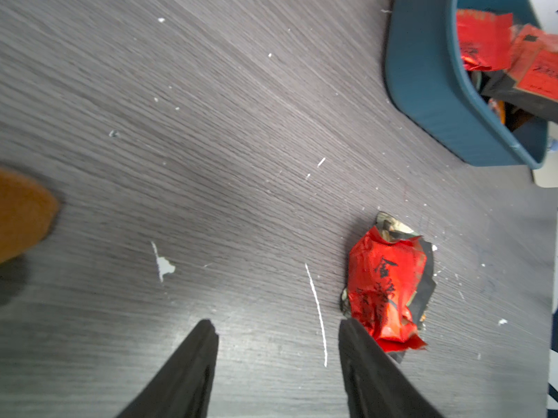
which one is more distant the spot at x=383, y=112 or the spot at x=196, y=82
the spot at x=383, y=112
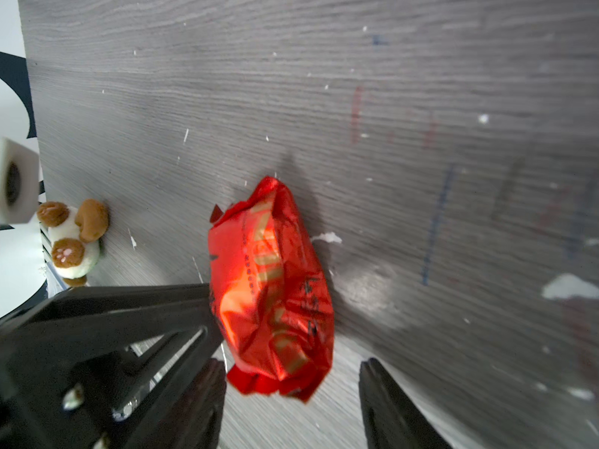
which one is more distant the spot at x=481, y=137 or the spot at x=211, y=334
the spot at x=211, y=334
